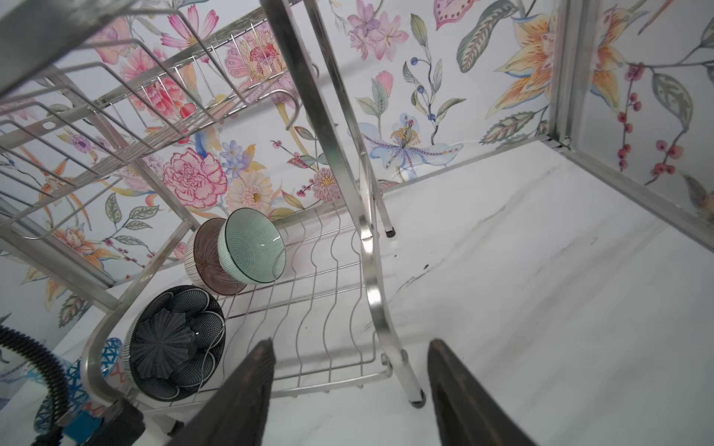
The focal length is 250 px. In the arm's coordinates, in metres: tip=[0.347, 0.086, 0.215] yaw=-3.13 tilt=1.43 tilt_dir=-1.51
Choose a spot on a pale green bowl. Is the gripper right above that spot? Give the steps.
Pale green bowl: pixel (251, 245)
Going straight down, the gripper lands: below the picture
Gap right in the picture ≈ -0.207 m
Gap up in the picture ≈ 0.256 m
Picture right, in the arm's axes = (cos(yaw), sin(yaw)) = (cos(-3.13), sin(-3.13)) = (-1.000, -0.012)
Picture up, in the arm's axes = (-sin(yaw), cos(yaw)) = (0.012, -1.000)
Move = gap right * picture right + gap up * picture up = -0.207 * (-1.000, -0.012) + 0.256 * (0.012, -1.000) = (0.210, -0.254) m
Goal = tip + move = (0.347, 0.086) + (0.210, -0.254) = (0.557, -0.168) m
Length of the move = sqrt(0.210^2 + (-0.254)^2) = 0.330 m
Lined up (within 0.02 m)? 0.330 >= 0.02, so no
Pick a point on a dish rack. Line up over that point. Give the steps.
Dish rack: pixel (331, 276)
Going straight down, the gripper lands: below the picture
Gap right in the picture ≈ -0.103 m
Gap up in the picture ≈ 0.231 m
Picture right, in the arm's axes = (cos(yaw), sin(yaw)) = (cos(-3.13), sin(-3.13)) = (-1.000, -0.012)
Picture up, in the arm's axes = (-sin(yaw), cos(yaw)) = (0.012, -1.000)
Move = gap right * picture right + gap up * picture up = -0.103 * (-1.000, -0.012) + 0.231 * (0.012, -1.000) = (0.106, -0.230) m
Goal = tip + move = (0.347, 0.086) + (0.106, -0.230) = (0.453, -0.144) m
Length of the move = sqrt(0.106^2 + (-0.230)^2) = 0.253 m
Lined up to begin with (within 0.02 m)? 0.253 >= 0.02, so no
